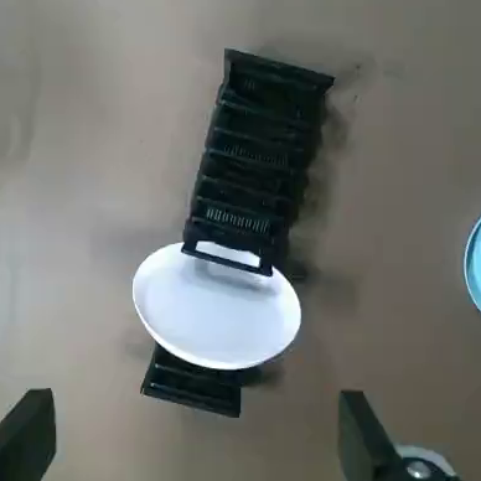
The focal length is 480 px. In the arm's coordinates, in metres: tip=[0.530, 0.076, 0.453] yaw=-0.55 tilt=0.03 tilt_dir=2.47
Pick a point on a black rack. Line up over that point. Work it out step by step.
Black rack: pixel (255, 163)
Spot straight below the gripper: (230, 233)
Gap right in the picture ≈ 0.029 m
Gap up in the picture ≈ 0.082 m
Picture right, in the arm's axes = (cos(yaw), sin(yaw)) = (cos(-0.55), sin(-0.55)) = (0.853, -0.523)
Picture up, in the arm's axes = (-sin(yaw), cos(yaw)) = (0.523, 0.853)
Move = gap right × picture right + gap up × picture up = 0.029 × (0.853, -0.523) + 0.082 × (0.523, 0.853) = (0.068, 0.055) m
Target = tip + move = (0.530, 0.076) + (0.068, 0.055) = (0.598, 0.131) m
Distance to move = √(0.068² + 0.055²) = 0.087 m
Lined up to begin with (within 0.02 m)? 0.087 ≥ 0.02, so no
